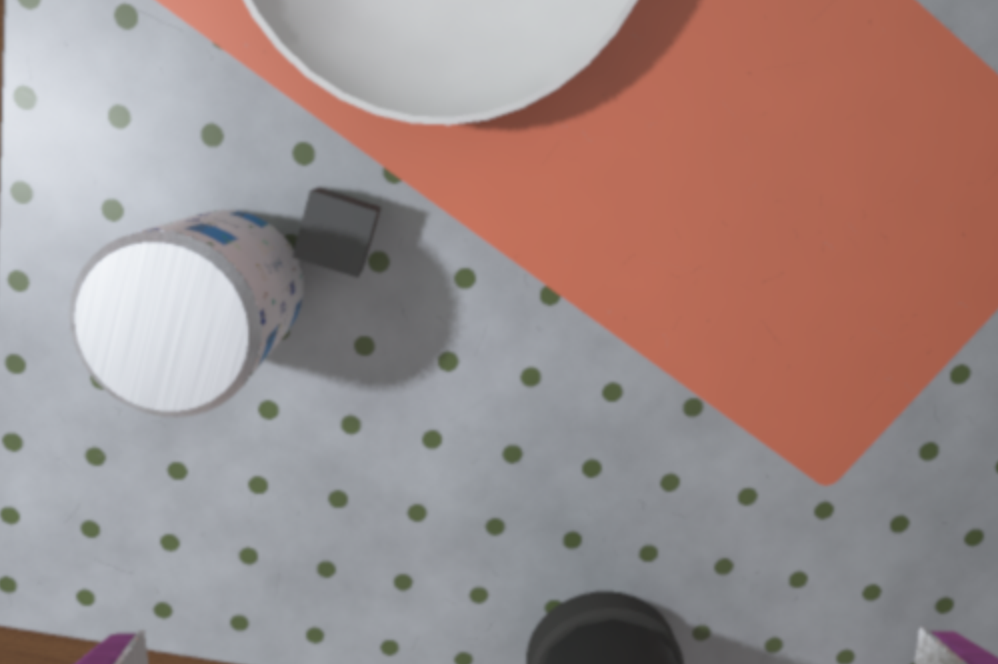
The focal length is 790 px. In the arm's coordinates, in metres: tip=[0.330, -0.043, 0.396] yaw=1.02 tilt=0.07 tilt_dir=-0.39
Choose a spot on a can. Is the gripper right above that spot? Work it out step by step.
Can: pixel (185, 311)
Where the gripper would land: (460, 267)
Offset right in the image ≈ -0.107 m
Offset up in the image ≈ 0.001 m
Image right, in the arm's axes = (cos(yaw), sin(yaw)) = (cos(1.02), sin(1.02)) = (0.523, 0.852)
Image up, in the arm's axes = (-sin(yaw), cos(yaw)) = (-0.852, 0.523)
Move = offset right · image right + offset up · image up = -0.107 · (0.523, 0.852) + 0.001 · (-0.852, 0.523) = (-0.057, -0.091) m
Goal = tip + move = (0.330, -0.043) + (-0.057, -0.091) = (0.273, -0.134) m
Distance to move = √((-0.057)² + (-0.091)²) = 0.107 m
Lined up (within 0.02 m)? 0.107 ≥ 0.02, so no
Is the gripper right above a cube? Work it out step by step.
Cube: pixel (337, 231)
Where the gripper would land: (460, 267)
Offset right in the image ≈ -0.058 m
Offset up in the image ≈ 0.022 m
Image right, in the arm's axes = (cos(yaw), sin(yaw)) = (cos(1.02), sin(1.02)) = (0.523, 0.852)
Image up, in the arm's axes = (-sin(yaw), cos(yaw)) = (-0.852, 0.523)
Move = offset right · image right + offset up · image up = -0.058 · (0.523, 0.852) + 0.022 · (-0.852, 0.523) = (-0.049, -0.038) m
Goal = tip + move = (0.330, -0.043) + (-0.049, -0.038) = (0.281, -0.081) m
Distance to move = √((-0.049)² + (-0.038)²) = 0.062 m
Lined up (within 0.02 m)? 0.062 ≥ 0.02, so no
